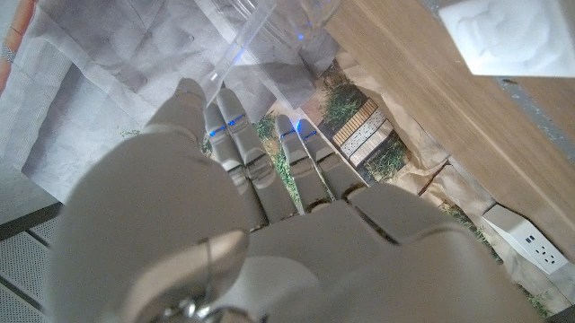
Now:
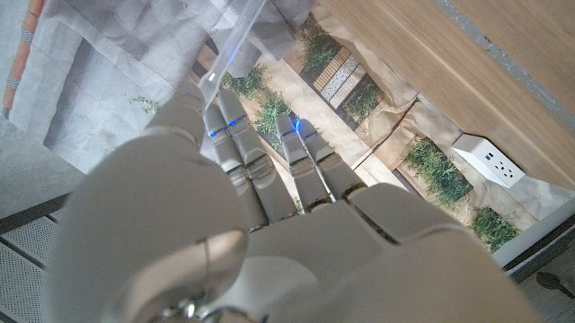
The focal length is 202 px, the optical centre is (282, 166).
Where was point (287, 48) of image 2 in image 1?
[307, 96]
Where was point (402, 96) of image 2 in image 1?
[431, 157]
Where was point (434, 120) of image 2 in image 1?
[465, 186]
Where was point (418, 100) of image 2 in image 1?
[448, 163]
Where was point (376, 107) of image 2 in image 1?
[402, 168]
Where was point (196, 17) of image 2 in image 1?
[203, 51]
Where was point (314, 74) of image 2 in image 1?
[335, 127]
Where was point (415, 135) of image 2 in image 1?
[443, 201]
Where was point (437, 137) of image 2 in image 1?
[467, 206]
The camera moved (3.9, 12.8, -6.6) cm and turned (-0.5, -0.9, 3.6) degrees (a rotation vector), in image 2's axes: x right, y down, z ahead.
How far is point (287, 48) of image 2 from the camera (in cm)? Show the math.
Same point in image 1: (307, 96)
Lens distortion: small, but non-square pixels can throw off triangulation
Depth by eye ≈ 51.8 cm
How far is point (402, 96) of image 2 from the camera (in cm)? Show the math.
Same point in image 1: (431, 157)
Lens distortion: small, but non-square pixels can throw off triangulation
Depth by eye ≈ 53.8 cm
